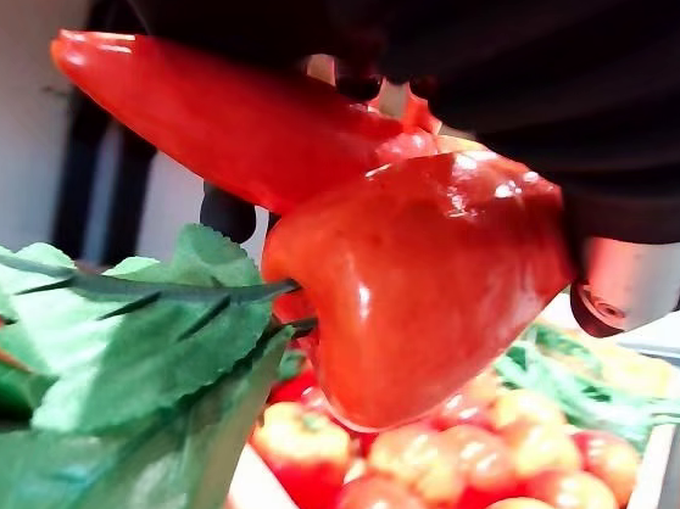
Input: Distance of point (501, 126) from the lens (cm)?
Output: around 6.1 centimetres
Input: Distance of point (614, 236) from the lens (cm)?
Output: around 8.4 centimetres
Input: Distance of point (457, 454) from the lens (cm)?
Output: around 23.7 centimetres
Input: Distance of point (302, 54) from the lens (cm)?
Output: around 8.7 centimetres
